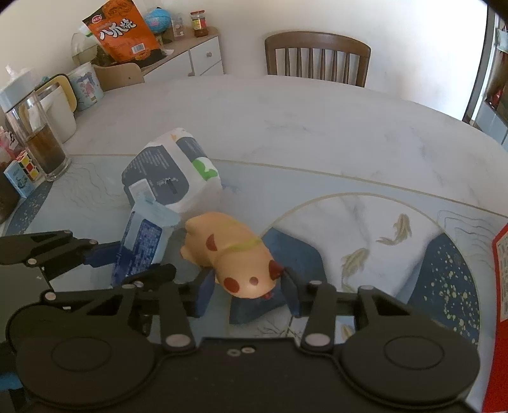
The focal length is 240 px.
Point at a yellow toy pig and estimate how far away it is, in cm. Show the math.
Pixel: (221, 243)
Edges: (215, 276), (251, 230)
Span in pixels = √((251 − 215)² + (276 − 230)²) = 58 px
Real span ≈ 3.3 cm
Depth = focal length × real span ÷ span in pixels = 240 × 3.3 ÷ 58 = 13.7 cm
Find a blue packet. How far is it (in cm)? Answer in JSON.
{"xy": [152, 222], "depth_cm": 17.0}
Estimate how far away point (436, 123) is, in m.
0.315
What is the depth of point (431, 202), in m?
0.210
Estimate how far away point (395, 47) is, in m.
0.664
